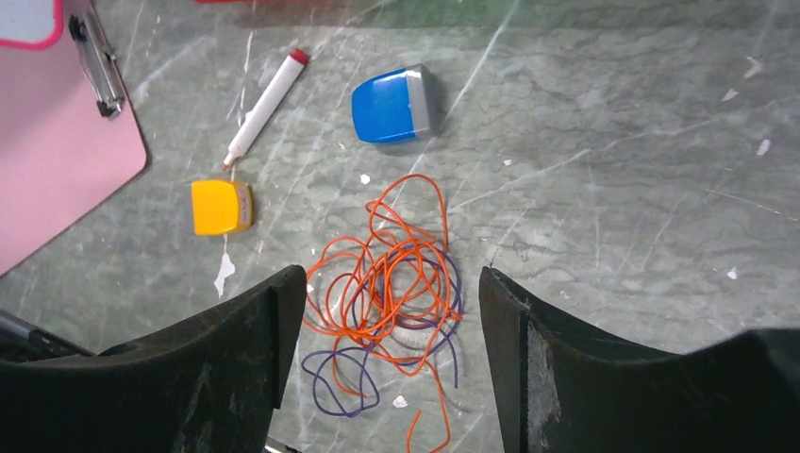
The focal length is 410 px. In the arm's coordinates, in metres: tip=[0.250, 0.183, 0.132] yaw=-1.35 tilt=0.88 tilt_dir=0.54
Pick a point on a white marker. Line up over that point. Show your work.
White marker: pixel (295, 61)
Spot straight below the gripper: (468, 244)
Error right in the image ≈ -0.122 m
Error up in the image ≈ 0.128 m
Image right, in the arm's axes = (cos(yaw), sin(yaw)) = (cos(-1.35), sin(-1.35)) = (0.219, -0.976)
Image up, in the arm's axes = (-sin(yaw), cos(yaw)) = (0.976, 0.219)
Move = error right · image right + error up · image up = -0.122 · (0.219, -0.976) + 0.128 · (0.976, 0.219) = (0.098, 0.147) m
New position = tip + move = (0.250, 0.183) + (0.098, 0.147) = (0.348, 0.330) m
Length of the move = √(0.098² + 0.147²) = 0.177 m
Already lined up (within 0.02 m)? 0.177 ≥ 0.02, so no
